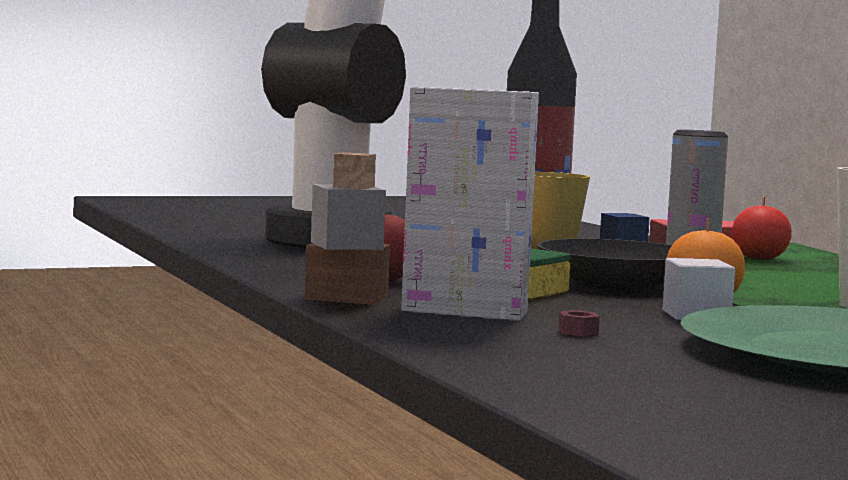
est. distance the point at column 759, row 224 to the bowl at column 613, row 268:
309 mm
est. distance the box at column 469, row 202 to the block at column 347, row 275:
117 mm
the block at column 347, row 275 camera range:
1009 mm
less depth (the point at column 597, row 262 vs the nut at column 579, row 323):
the nut at column 579, row 323
